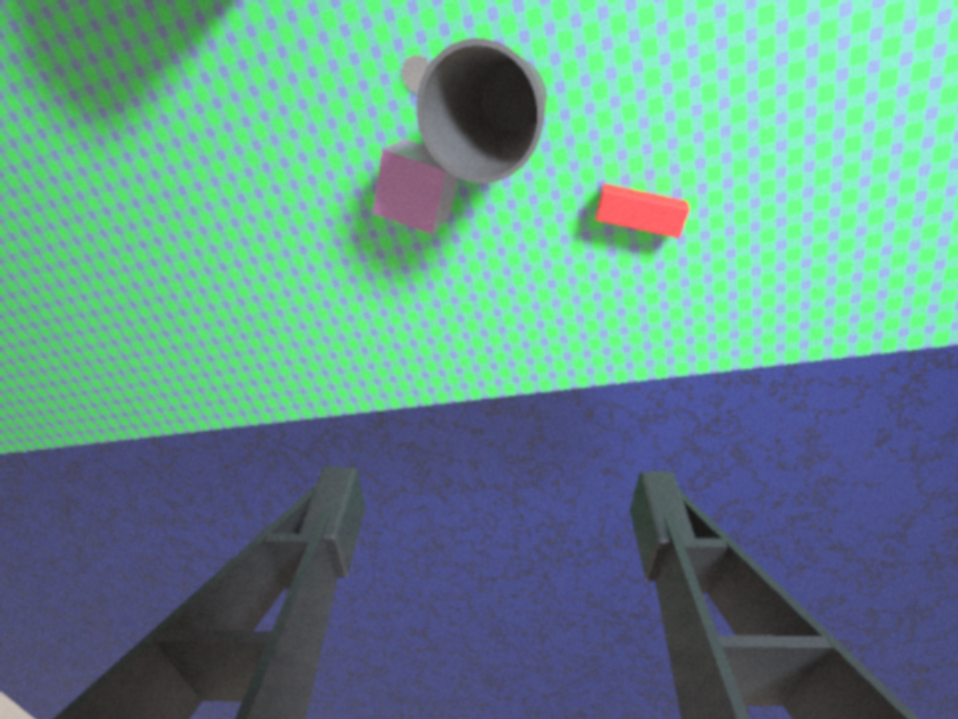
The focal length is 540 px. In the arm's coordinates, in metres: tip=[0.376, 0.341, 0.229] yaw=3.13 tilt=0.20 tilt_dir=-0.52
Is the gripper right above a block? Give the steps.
Block: pixel (643, 210)
Where the gripper would land: (585, 171)
Gap right in the picture ~ 0.041 m
Gap up in the picture ~ -0.019 m
Picture right, in the arm's axes = (cos(yaw), sin(yaw)) = (cos(3.13), sin(3.13)) = (-1.000, 0.012)
Picture up, in the arm's axes = (-sin(yaw), cos(yaw)) = (-0.012, -1.000)
Move = gap right * picture right + gap up * picture up = 0.041 * (-1.000, 0.012) + (-0.019) * (-0.012, -1.000) = (-0.041, 0.019) m
Goal = tip + move = (0.376, 0.341) + (-0.041, 0.019) = (0.335, 0.360) m
Length of the move = sqrt((-0.041)**2 + 0.019**2) = 0.045 m
Lined up (within 0.02 m)? 0.045 >= 0.02, so no
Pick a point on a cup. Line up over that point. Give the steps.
Cup: pixel (481, 110)
Where the gripper would land: (585, 171)
Gap right in the picture ~ -0.073 m
Gap up in the picture ~ 0.036 m
Picture right, in the arm's axes = (cos(yaw), sin(yaw)) = (cos(3.13), sin(3.13)) = (-1.000, 0.012)
Picture up, in the arm's axes = (-sin(yaw), cos(yaw)) = (-0.012, -1.000)
Move = gap right * picture right + gap up * picture up = -0.073 * (-1.000, 0.012) + 0.036 * (-0.012, -1.000) = (0.073, -0.037) m
Goal = tip + move = (0.376, 0.341) + (0.073, -0.037) = (0.449, 0.304) m
Length of the move = sqrt(0.073**2 + (-0.037)**2) = 0.082 m
Lined up to begin with (within 0.02 m)? 0.082 >= 0.02, so no
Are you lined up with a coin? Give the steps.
Coin: pixel (414, 70)
Where the gripper would land: (585, 171)
Gap right in the picture ~ -0.120 m
Gap up in the picture ~ 0.059 m
Picture right, in the arm's axes = (cos(yaw), sin(yaw)) = (cos(3.13), sin(3.13)) = (-1.000, 0.012)
Picture up, in the arm's axes = (-sin(yaw), cos(yaw)) = (-0.012, -1.000)
Move = gap right * picture right + gap up * picture up = -0.120 * (-1.000, 0.012) + 0.059 * (-0.012, -1.000) = (0.119, -0.060) m
Goal = tip + move = (0.376, 0.341) + (0.119, -0.060) = (0.495, 0.281) m
Length of the move = sqrt(0.119**2 + (-0.060)**2) = 0.133 m
Lined up (within 0.02 m)? 0.133 >= 0.02, so no
